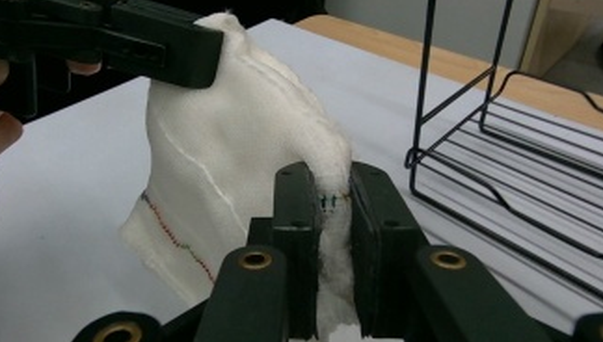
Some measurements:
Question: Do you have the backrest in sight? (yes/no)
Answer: no

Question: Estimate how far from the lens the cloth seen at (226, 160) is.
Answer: 14.2 cm

